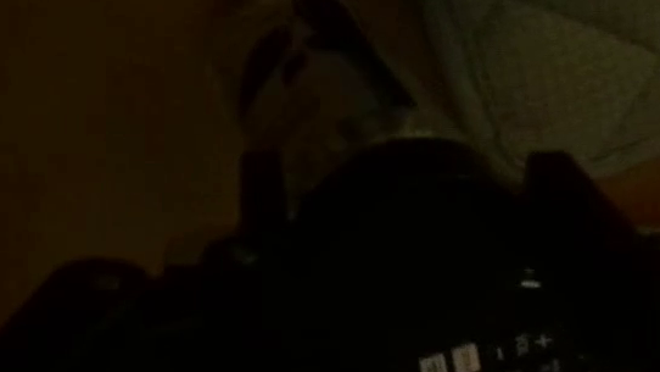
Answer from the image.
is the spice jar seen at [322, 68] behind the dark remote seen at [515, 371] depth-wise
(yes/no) No
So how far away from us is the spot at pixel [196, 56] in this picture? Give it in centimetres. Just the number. 23.1
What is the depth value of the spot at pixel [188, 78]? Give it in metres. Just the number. 0.234
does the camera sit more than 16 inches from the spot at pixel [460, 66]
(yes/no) No
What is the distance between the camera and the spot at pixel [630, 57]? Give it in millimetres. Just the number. 251
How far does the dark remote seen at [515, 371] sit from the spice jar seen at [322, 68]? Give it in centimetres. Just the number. 14.0
